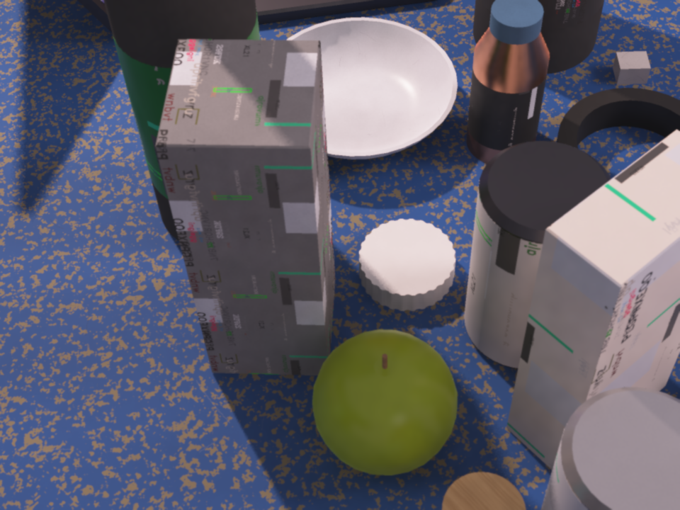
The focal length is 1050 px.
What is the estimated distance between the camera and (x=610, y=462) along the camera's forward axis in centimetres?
41.8

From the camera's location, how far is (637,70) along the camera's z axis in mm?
710

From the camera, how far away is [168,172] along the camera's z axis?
456 mm

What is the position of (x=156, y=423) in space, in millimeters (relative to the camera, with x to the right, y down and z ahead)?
(-101, 92, 573)

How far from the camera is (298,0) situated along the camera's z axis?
2.518ft

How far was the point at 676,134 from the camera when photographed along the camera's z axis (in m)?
0.456

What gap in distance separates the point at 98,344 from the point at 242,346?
0.096 metres

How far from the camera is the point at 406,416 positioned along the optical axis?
1.648 feet

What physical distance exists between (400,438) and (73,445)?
18.5 centimetres

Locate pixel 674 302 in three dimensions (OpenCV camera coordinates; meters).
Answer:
(0.153, 0.022, 0.478)

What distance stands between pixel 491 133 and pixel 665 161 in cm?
21.8

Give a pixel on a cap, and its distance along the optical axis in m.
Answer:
[406, 264], 0.613 m

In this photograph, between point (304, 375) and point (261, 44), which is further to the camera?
point (304, 375)

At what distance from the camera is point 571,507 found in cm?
42.4

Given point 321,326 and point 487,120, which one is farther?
point 487,120

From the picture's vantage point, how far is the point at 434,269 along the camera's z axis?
2.002ft

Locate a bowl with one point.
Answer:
(380, 85)

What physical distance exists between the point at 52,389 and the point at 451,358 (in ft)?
0.740

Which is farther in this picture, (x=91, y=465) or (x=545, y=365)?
(x=91, y=465)
